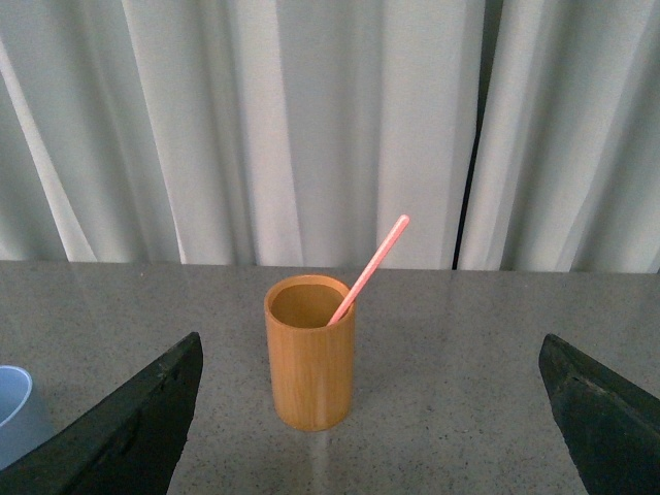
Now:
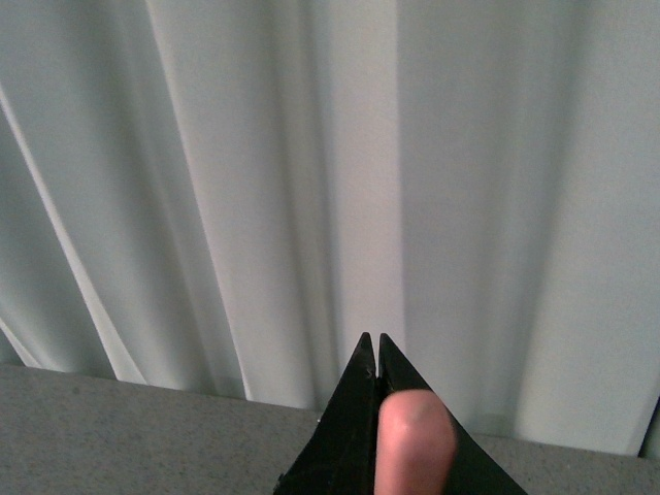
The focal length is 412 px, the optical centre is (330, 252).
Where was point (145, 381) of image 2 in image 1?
[96, 258]
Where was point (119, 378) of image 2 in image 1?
[70, 260]
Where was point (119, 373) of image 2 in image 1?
[71, 255]
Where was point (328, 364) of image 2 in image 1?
[244, 230]
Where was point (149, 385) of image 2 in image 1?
[99, 261]
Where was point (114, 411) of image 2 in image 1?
[73, 277]
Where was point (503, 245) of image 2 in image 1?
[355, 125]
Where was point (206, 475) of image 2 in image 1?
[157, 300]
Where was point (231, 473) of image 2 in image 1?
[176, 298]
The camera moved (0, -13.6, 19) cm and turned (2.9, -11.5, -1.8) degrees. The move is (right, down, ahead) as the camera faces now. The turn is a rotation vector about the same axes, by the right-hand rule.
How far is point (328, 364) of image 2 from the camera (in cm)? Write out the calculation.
In image 1: (244, 230)
Lens distortion: small
Without the rotation = (244, 230) rotated by (-2.9, 11.5, 1.8) degrees = (328, 250)
Disparity in y = 250 - 364 = -114 px
Pixels from centre = 250 - 252 = -2 px
Depth = (focal length × move down - pixels from centre × move ahead) / disparity = (412 × (-13.6) - (-2) × 19) / (-114) = (-5603.2 - (-38)) / (-114) = -5565.2 / (-114) = 48.8 cm
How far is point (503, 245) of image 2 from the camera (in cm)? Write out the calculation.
In image 1: (355, 125)
Lens distortion: small
Without the rotation = (355, 125) rotated by (-2.9, 11.5, 1.8) degrees = (443, 146)
Disparity in y = 146 - 245 = -99 px
Pixels from centre = 146 - 252 = -106 px
Depth = (focal length × move down - pixels from centre × move ahead) / disparity = (412 × (-13.6) - (-106) × 19) / (-99) = (-5603.2 - (-2014)) / (-99) = -3589.2 / (-99) = 36.3 cm
